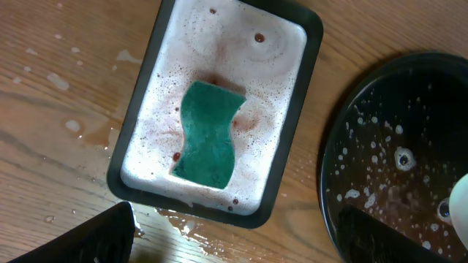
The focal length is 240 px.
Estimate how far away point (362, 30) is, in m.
0.34
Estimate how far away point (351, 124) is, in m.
0.33
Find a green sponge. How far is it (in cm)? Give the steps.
Position in the image: (210, 135)
Opposite edges: (199, 183), (216, 86)
Size in pixels = √((216 − 199)² + (183 − 86)²) = 98 px
Actual size ≈ 11.4 cm
Depth = focal length × actual size ÷ size in pixels = 240 × 11.4 ÷ 98 = 27.9 cm
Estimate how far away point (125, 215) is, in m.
0.09
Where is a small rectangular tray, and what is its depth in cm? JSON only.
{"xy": [139, 120], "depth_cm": 27.6}
